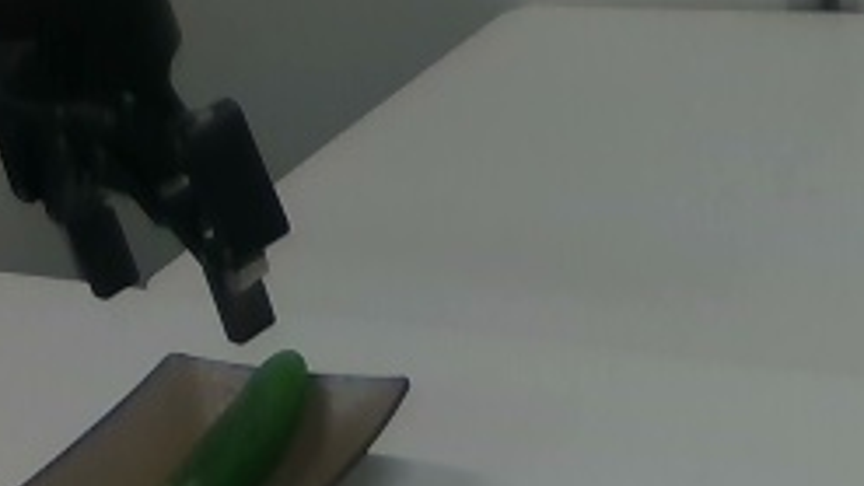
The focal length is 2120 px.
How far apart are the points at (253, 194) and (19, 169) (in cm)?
13.3
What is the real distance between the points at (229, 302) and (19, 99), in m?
0.113
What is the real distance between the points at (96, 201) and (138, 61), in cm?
11.6
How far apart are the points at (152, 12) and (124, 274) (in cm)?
15.3
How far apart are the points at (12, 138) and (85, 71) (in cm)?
10.3
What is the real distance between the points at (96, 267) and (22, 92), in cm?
12.1
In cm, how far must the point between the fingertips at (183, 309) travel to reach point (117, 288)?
4.4
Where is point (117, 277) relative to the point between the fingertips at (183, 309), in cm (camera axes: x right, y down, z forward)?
-3.4, -1.5, 2.3
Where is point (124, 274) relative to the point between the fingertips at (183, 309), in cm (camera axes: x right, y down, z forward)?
-3.2, -1.7, 2.6
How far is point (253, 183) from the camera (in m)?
0.827
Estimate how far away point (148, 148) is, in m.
0.828
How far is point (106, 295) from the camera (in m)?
0.928
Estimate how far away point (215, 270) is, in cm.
85.1
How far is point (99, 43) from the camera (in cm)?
80.1
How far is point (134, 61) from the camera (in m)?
0.812
